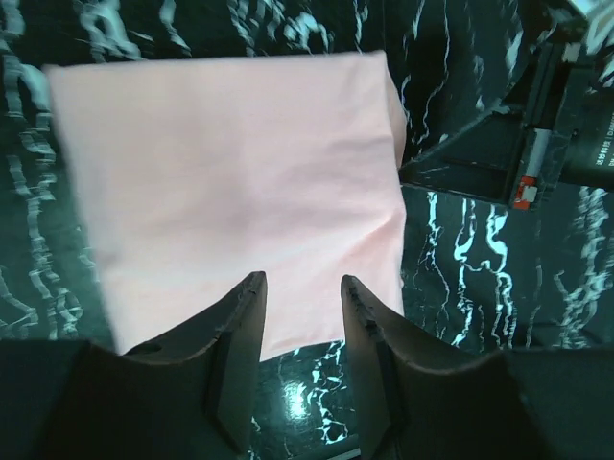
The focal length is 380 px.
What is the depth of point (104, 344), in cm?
28.7
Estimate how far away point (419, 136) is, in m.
0.32
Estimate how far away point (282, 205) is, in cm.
26.9
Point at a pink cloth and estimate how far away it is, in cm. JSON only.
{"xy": [218, 170], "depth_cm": 25.0}
